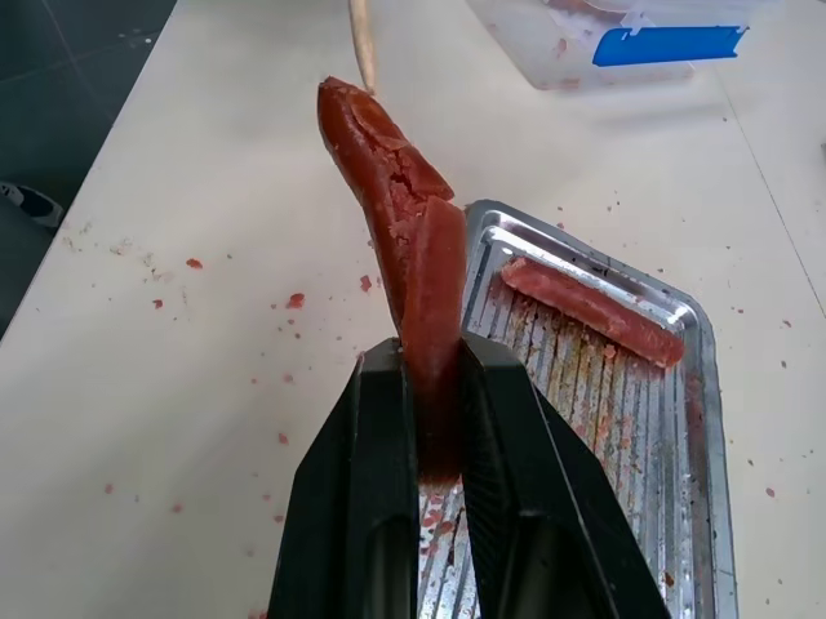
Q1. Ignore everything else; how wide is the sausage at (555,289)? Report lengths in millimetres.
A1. 16 mm

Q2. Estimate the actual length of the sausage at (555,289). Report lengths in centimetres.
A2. 9.3 cm

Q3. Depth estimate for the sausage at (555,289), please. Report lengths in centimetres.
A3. 22.5 cm

